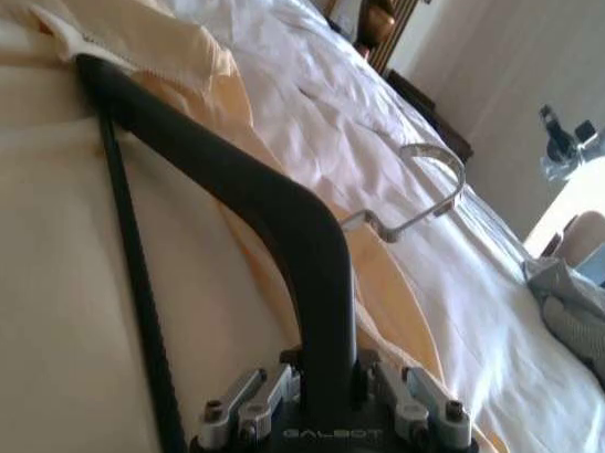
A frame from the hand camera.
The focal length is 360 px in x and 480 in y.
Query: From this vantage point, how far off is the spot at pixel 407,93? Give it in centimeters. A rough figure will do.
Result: 268 cm.
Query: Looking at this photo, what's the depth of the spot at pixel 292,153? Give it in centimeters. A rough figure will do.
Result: 47 cm.
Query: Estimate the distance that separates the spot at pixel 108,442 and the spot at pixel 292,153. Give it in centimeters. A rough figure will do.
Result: 36 cm.
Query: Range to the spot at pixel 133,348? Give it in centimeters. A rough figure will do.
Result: 17 cm.
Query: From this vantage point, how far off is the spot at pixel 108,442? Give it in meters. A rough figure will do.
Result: 0.14 m.
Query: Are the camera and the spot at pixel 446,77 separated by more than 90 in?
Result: Yes.
